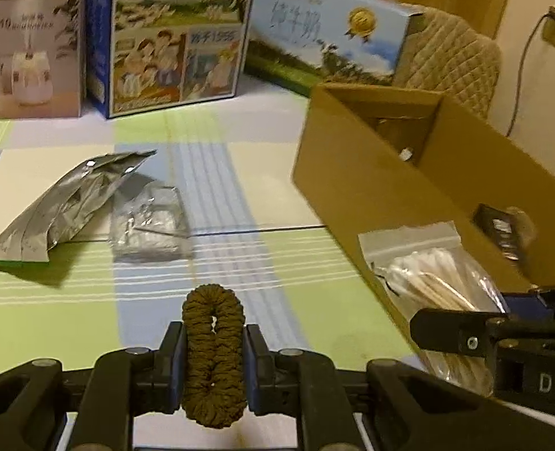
Prompt: What distance is the white humidifier box seen at (34, 50) from the camera at? Tell me briefly.
Response: The depth is 45.0cm.

Prompt: In this photo, does the tall blue milk carton seen at (170, 16) lie less than 40cm from the point the shot was taken from? Yes or no?
Response: No

Prompt: From the camera, how far is the silver foil pouch seen at (68, 205)? Tell me briefly.
Response: It's about 34.2cm away.

Prompt: Range to the brown hair scrunchie seen at (214, 324)? Tell me briefly.
Response: I'd estimate 15.6cm.

Prompt: What's the depth of point (340, 12) in this frame? Tell me briefly.
Response: Depth: 62.8cm.

Prompt: what depth is point (406, 206) at
Tell me briefly.
Response: 34.1cm or so.

